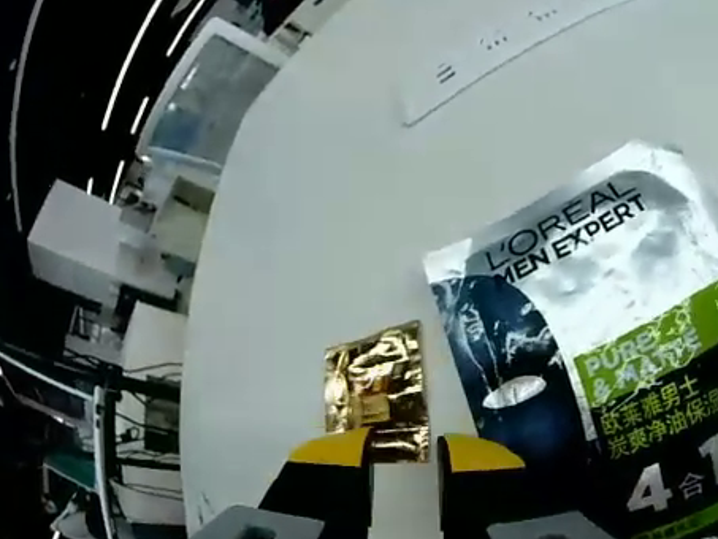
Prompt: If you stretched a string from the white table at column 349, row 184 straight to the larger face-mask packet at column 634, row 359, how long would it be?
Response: 20.5 cm

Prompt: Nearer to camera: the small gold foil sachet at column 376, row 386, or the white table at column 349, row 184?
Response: the small gold foil sachet

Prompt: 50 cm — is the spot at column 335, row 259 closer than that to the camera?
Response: yes

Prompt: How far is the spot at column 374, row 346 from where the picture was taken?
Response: 16.2 cm

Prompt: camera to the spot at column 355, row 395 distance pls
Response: 16.0 cm

